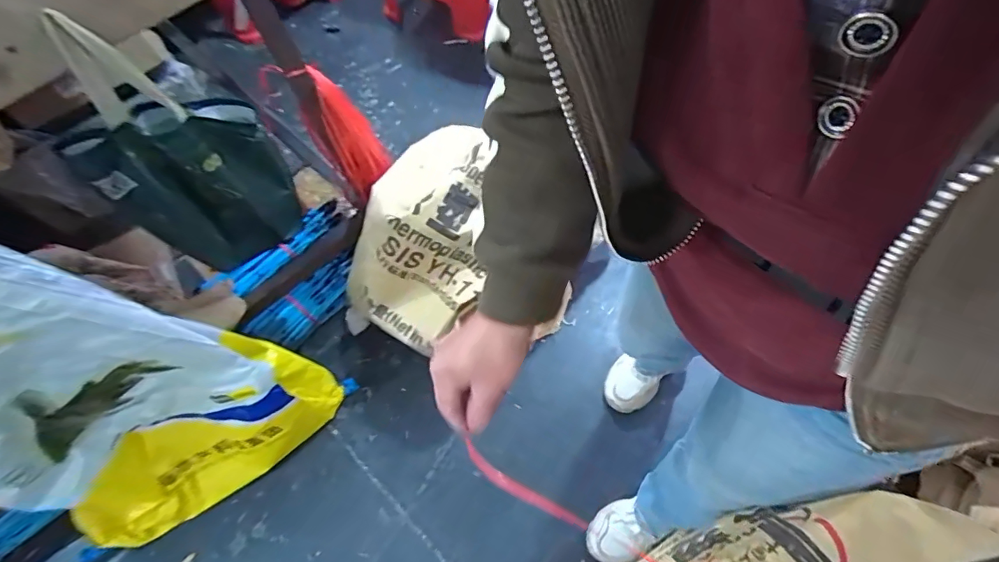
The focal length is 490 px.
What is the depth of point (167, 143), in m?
0.603
